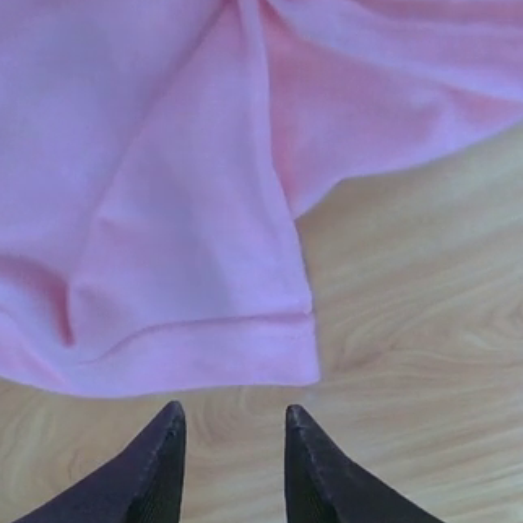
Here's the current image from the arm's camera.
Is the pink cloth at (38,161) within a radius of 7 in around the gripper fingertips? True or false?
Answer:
True
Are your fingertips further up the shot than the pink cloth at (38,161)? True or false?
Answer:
False
